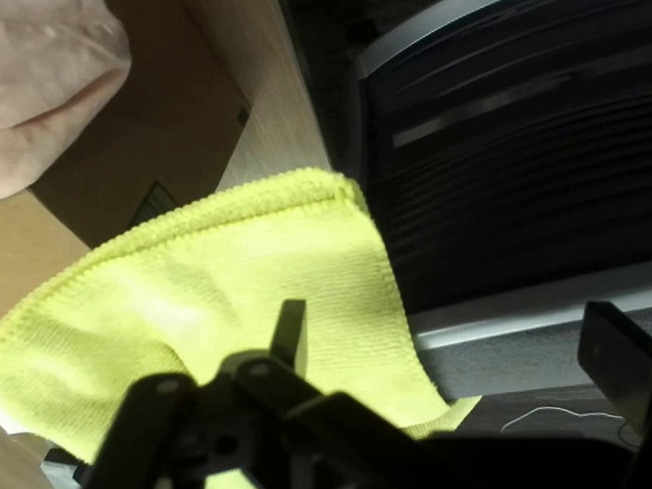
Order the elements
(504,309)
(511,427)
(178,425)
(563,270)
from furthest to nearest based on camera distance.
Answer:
1. (511,427)
2. (563,270)
3. (504,309)
4. (178,425)

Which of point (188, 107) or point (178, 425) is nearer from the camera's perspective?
point (178, 425)

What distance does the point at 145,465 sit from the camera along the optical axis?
8.7 cm

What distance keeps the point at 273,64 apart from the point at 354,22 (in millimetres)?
741

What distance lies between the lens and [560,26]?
0.566m

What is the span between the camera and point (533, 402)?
203.0 centimetres

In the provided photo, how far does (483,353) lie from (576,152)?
30.0 centimetres

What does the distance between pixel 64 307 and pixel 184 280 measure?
0.042 m

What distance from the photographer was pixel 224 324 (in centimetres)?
20.3

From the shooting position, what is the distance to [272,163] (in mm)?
557

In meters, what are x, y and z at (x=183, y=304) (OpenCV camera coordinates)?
(-0.055, 0.024, 0.202)

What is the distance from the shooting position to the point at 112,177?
323 millimetres

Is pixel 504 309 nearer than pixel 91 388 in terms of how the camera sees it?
Yes

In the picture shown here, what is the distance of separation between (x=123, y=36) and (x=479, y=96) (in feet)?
1.253

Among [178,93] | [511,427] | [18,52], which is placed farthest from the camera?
[511,427]

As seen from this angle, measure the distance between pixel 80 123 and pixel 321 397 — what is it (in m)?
0.246

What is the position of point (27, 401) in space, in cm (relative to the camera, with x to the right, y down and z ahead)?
(-10.8, 5.7, 19.1)

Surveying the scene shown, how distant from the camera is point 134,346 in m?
0.207

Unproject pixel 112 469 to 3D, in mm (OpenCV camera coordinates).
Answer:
(-35, 37, 86)

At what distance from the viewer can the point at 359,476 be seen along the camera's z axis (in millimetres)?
79

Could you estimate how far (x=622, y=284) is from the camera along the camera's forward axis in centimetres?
16.2

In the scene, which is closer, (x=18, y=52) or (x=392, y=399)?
(x=392, y=399)

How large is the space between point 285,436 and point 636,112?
46.3 centimetres
